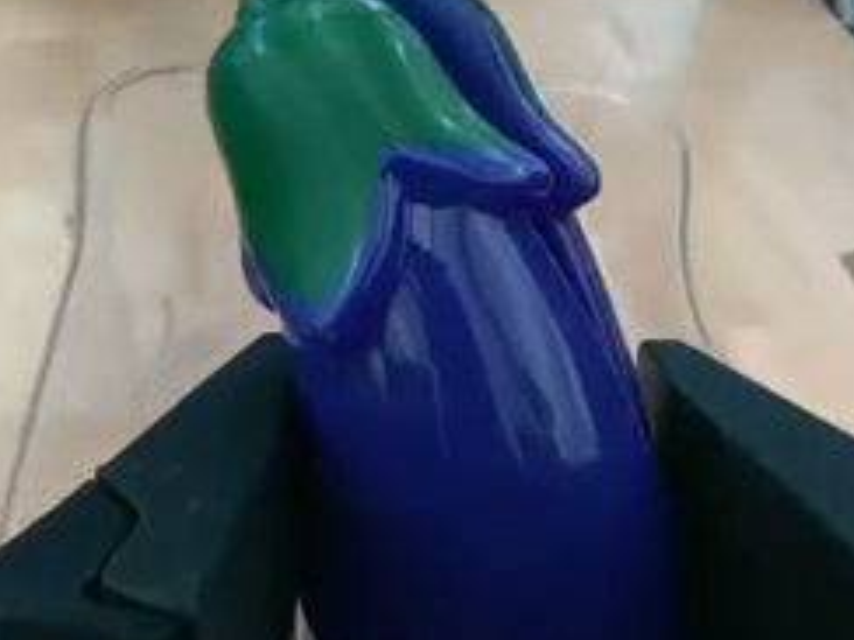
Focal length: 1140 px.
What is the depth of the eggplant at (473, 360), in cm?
9.2
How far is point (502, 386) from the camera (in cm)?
8.6
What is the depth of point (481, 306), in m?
0.087
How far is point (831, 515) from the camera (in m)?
0.070
